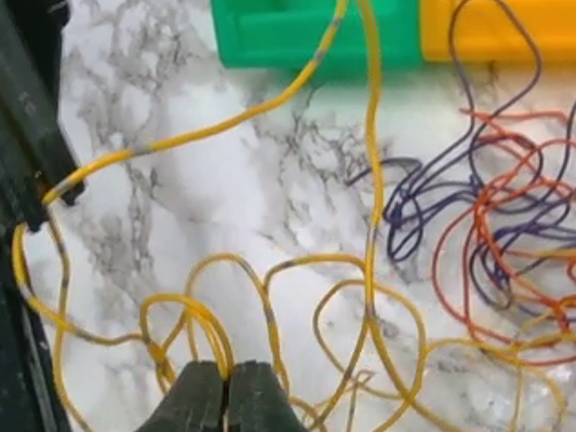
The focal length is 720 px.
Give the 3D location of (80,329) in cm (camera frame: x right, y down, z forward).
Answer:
(-11.9, 6.5, 40.1)

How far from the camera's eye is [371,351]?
32.1 cm

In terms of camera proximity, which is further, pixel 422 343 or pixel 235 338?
pixel 235 338

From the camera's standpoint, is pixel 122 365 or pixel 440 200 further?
pixel 122 365

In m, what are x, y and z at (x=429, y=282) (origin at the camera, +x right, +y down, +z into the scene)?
(0.064, 0.031, 0.326)

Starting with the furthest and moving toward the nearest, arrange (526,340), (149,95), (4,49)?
(149,95) > (526,340) > (4,49)

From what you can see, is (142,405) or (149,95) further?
(149,95)

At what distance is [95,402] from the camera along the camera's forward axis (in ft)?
1.22

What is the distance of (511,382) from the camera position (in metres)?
0.29

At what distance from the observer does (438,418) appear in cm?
29.3

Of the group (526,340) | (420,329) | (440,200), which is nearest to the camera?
(526,340)

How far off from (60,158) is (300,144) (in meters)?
0.29

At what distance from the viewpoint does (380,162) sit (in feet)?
1.21

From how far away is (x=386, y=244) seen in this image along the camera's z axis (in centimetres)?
34.6

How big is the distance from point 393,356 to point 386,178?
96 millimetres

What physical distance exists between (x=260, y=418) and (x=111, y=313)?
311 mm

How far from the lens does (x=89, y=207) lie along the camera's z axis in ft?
1.48

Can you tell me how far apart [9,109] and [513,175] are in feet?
0.86

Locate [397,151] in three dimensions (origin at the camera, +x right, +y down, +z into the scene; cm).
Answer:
(5.5, -3.2, 37.1)

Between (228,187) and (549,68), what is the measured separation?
17.8 centimetres

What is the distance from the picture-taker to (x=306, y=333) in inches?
13.36

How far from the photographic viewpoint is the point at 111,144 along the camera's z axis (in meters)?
0.47
